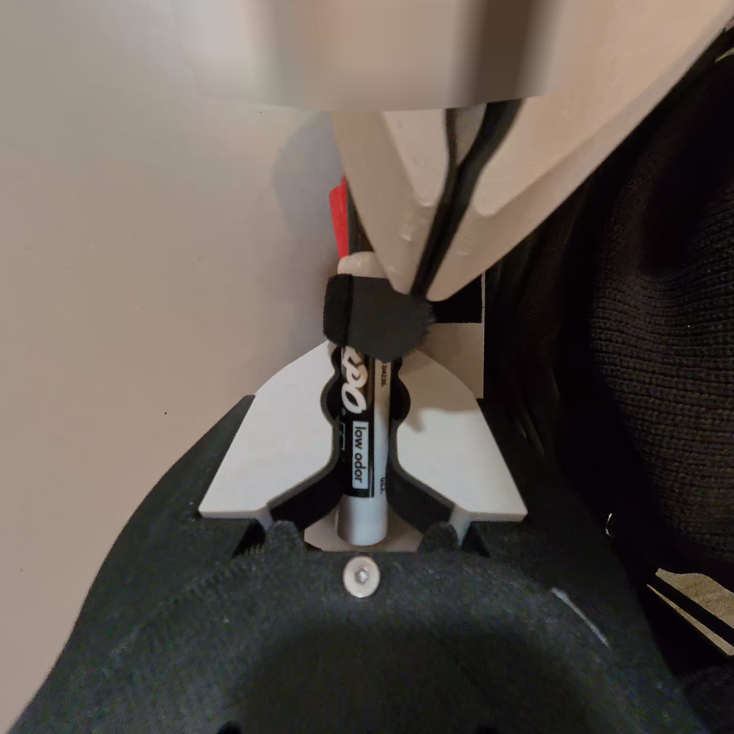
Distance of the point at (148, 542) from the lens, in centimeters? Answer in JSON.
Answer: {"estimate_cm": 5.8}
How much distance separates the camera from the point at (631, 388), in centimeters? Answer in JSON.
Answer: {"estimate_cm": 17.1}
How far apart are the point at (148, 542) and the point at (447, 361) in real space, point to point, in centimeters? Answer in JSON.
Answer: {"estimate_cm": 13.4}
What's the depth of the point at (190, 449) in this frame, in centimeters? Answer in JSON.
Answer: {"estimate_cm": 7.7}
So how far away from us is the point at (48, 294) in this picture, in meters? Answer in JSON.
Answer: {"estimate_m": 0.122}
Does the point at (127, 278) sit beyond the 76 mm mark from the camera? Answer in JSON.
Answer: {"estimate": true}
